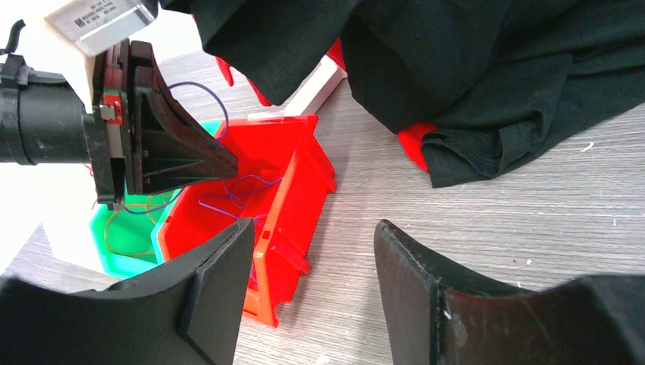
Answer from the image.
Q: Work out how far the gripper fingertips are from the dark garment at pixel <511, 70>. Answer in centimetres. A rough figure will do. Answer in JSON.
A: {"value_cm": 25}
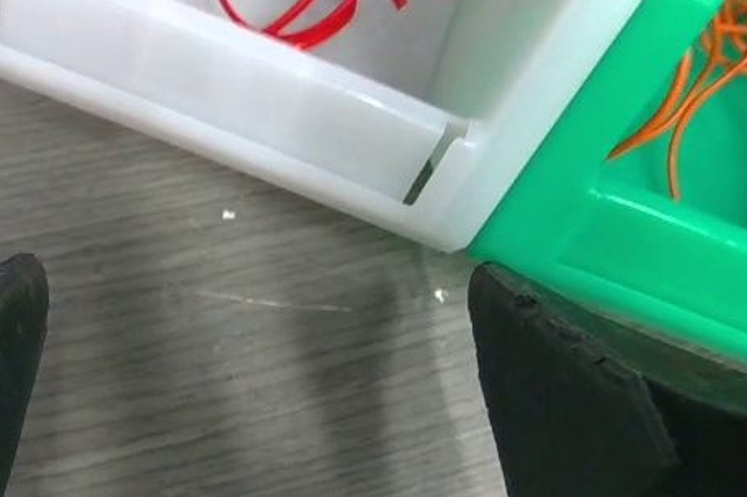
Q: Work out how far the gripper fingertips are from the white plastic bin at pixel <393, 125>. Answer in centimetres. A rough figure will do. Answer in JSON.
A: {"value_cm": 4}
